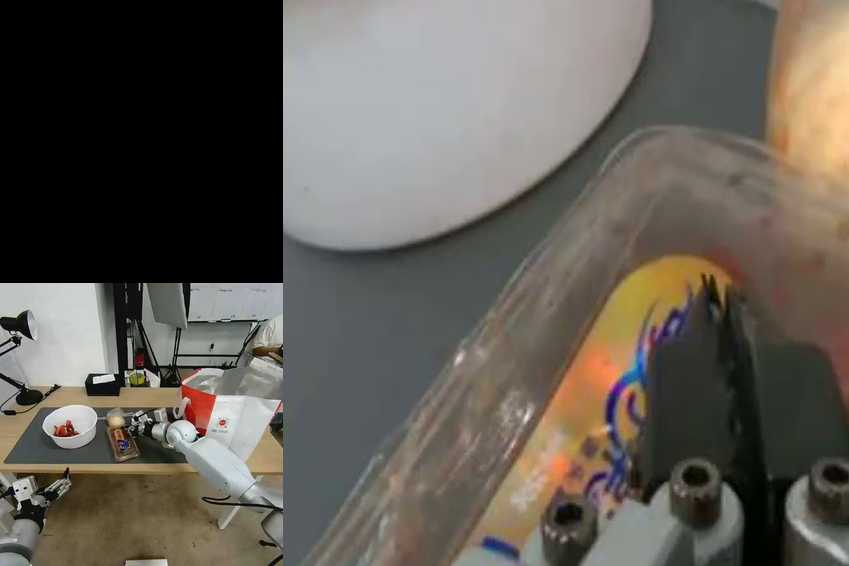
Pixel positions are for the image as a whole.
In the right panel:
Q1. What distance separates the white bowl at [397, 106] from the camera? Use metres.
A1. 0.201 metres

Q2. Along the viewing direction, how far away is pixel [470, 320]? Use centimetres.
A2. 20.9 centimetres

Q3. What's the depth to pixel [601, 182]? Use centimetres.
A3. 22.0 centimetres

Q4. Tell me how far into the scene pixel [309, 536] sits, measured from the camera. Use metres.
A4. 0.188 metres

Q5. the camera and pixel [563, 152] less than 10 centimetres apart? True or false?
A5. False

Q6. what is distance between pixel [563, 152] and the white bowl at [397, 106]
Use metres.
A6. 0.065 metres

